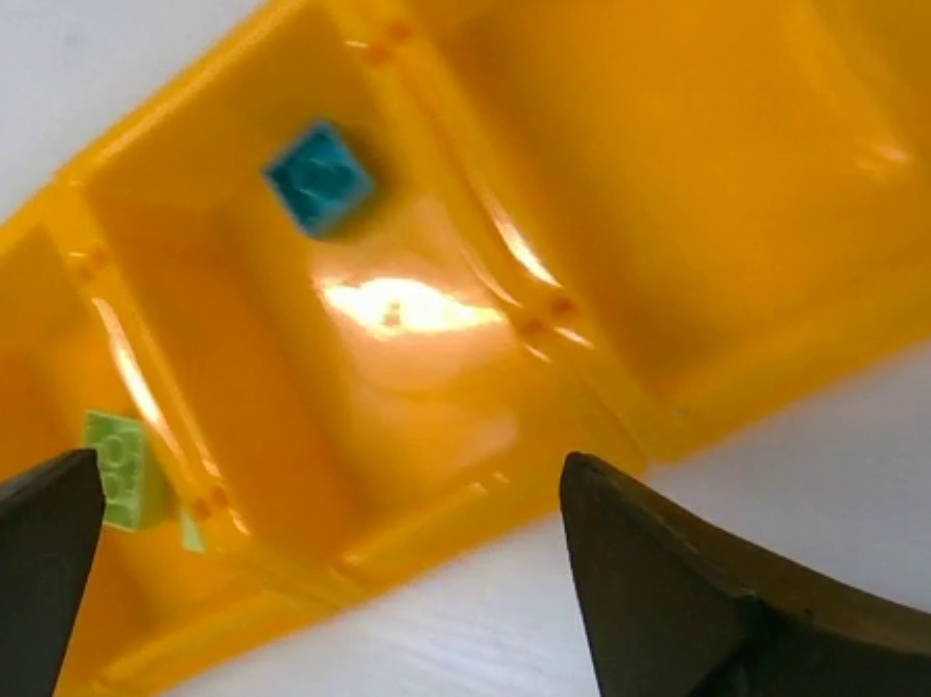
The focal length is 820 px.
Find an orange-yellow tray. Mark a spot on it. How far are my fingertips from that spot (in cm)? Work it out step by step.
Where the fingertips would meet: at (327, 473), depth ≈ 14.9 cm
Orange-yellow tray: at (677, 123), depth ≈ 26.8 cm
Forward = object depth - fingertip depth = 26.8 - 14.9 = 11.9 cm
Right of the fingertips ≈ 11.1 cm
Down from the fingertips ≈ -10.0 cm
Straight-line distance = √(forward² + right² + down²) = √(11.9² + 11.1² + (-10.0)²) = 19.1 cm
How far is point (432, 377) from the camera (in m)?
0.31
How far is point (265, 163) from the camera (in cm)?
31.3
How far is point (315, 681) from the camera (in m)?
0.34
